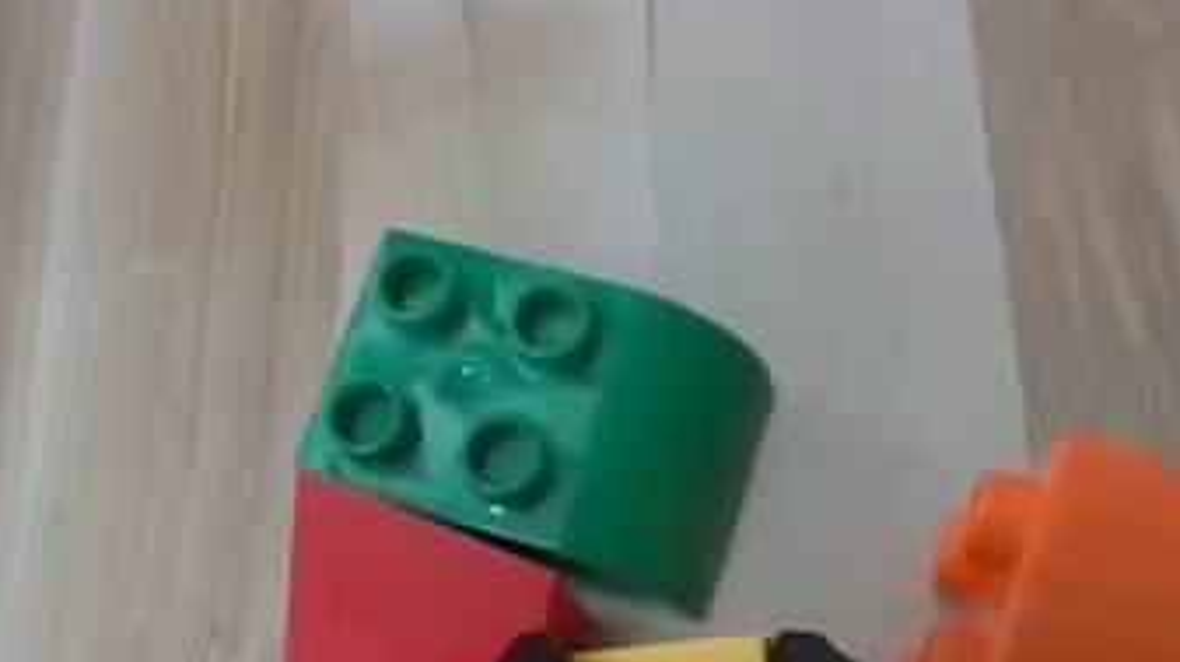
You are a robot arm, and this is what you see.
Q: the depth at the green block @ (540, 411)? (Unit: mm)
A: 116
Q: Find the real distance, not the image one, between the green block @ (540, 411) and the orange block @ (1094, 551). (Unit: mm)
A: 56
Q: I'd like to know the width of the green block @ (540, 411). (Unit: mm)
A: 29
Q: What's the range from the camera to the orange block @ (1094, 551)? (Unit: mm)
A: 109
